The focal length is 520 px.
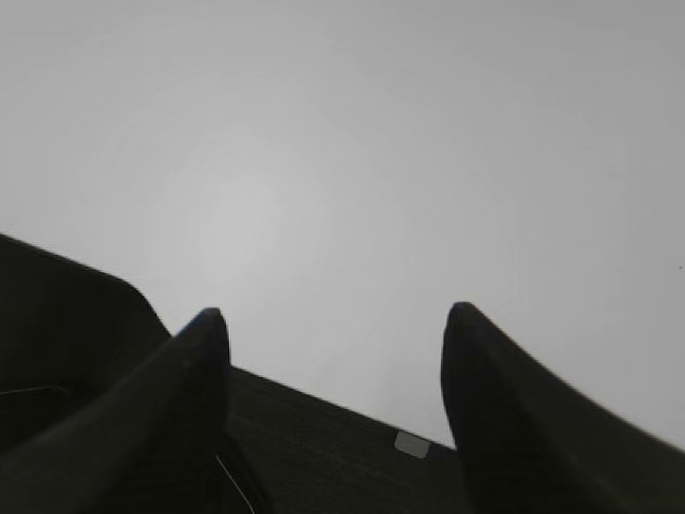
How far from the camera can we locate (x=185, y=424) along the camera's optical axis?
90 mm

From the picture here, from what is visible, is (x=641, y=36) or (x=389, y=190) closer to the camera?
(x=389, y=190)

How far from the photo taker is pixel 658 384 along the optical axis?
1.020ft

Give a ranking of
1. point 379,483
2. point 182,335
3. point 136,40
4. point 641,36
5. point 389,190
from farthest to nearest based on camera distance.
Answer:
point 379,483, point 641,36, point 136,40, point 389,190, point 182,335

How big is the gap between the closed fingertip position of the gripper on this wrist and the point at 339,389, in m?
0.187

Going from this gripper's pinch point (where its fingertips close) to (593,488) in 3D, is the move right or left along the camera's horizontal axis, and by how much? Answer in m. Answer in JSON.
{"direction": "right", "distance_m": 0.028}

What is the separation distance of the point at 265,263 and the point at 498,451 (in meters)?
0.244

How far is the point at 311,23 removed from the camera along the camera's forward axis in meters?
0.387

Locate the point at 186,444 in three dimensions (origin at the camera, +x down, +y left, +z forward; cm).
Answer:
(3.5, 2.7, 9.1)

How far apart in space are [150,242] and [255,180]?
2.95 inches

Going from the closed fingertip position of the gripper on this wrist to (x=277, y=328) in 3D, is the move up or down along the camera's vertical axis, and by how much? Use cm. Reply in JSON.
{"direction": "down", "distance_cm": 2.8}

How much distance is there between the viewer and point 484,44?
1.282ft

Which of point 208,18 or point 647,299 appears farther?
point 208,18

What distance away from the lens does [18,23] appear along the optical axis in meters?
0.369

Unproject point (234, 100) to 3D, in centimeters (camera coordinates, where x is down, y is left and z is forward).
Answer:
(-9.4, 7.5, 36.0)

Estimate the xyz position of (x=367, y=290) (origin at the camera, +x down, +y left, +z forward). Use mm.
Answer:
(32, -14, 319)

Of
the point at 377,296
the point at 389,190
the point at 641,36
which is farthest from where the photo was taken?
the point at 641,36

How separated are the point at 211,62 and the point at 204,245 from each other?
5.34 inches

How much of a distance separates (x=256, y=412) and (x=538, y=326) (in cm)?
76.0

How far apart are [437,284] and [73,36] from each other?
301 millimetres

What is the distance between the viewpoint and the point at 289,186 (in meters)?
0.340

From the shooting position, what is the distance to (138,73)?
0.362m

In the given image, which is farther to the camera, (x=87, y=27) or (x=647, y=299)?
(x=87, y=27)

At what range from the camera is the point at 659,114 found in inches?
14.93

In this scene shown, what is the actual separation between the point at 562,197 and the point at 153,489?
13.01 inches

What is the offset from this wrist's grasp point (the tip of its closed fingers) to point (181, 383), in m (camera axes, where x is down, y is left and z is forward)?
(-0.001, 0.026, -0.034)

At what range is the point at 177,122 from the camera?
0.351 metres
